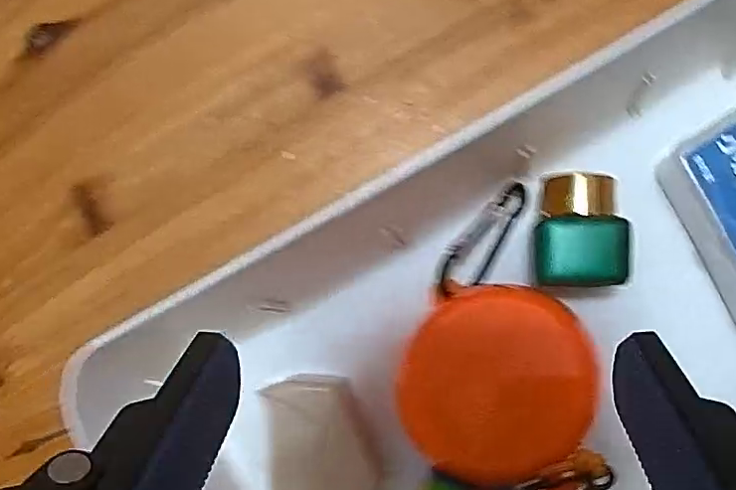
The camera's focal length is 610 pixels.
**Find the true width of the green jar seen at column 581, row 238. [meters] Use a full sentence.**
The true width of the green jar seen at column 581, row 238 is 0.035 meters.

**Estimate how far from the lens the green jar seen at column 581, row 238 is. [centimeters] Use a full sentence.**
From the lens, the green jar seen at column 581, row 238 is about 21.5 centimeters away.

